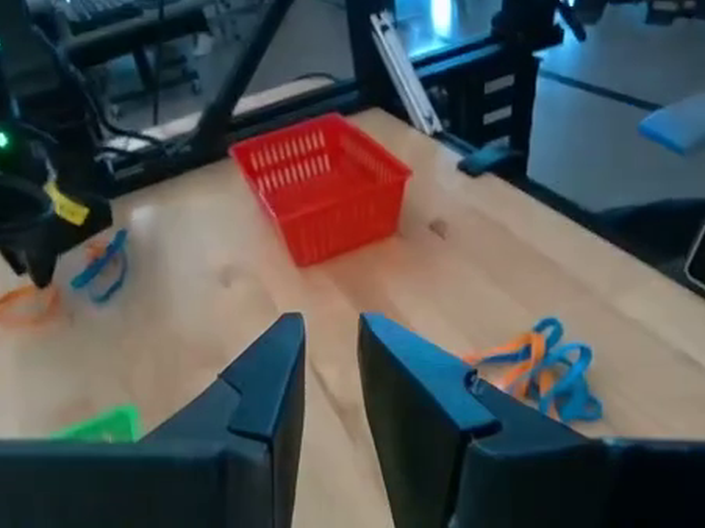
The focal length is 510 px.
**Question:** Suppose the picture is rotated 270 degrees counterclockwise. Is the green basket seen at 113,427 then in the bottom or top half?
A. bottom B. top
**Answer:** B

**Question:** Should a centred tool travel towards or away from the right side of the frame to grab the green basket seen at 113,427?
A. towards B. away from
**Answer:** B

